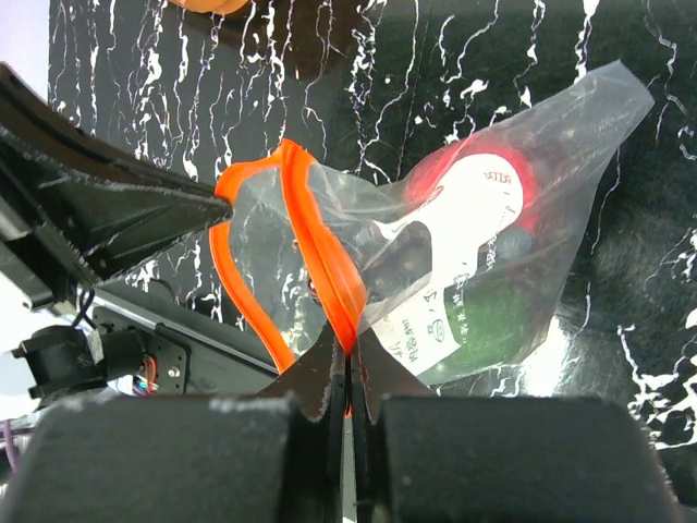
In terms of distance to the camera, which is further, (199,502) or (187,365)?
(187,365)

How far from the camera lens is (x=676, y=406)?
1.029 ft

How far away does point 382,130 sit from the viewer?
39.9 centimetres

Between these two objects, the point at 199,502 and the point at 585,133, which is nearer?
the point at 199,502

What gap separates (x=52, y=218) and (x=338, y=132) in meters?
0.281

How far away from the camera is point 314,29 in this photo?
0.421 m

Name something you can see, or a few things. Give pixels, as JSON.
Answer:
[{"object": "zipper", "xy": [321, 250]}]

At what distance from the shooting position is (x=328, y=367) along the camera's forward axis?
0.094m

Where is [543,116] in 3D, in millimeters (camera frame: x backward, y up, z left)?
(-330, 117, -149)

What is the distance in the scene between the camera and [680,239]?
302 mm

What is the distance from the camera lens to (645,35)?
0.982 ft

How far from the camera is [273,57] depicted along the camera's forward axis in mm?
446

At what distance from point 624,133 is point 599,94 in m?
0.035

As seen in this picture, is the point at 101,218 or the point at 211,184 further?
the point at 211,184

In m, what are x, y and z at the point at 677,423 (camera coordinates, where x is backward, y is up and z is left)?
(-0.314, -0.117, -0.242)

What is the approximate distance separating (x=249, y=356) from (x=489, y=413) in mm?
504

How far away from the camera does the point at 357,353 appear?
0.345ft

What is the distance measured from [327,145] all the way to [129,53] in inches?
13.00
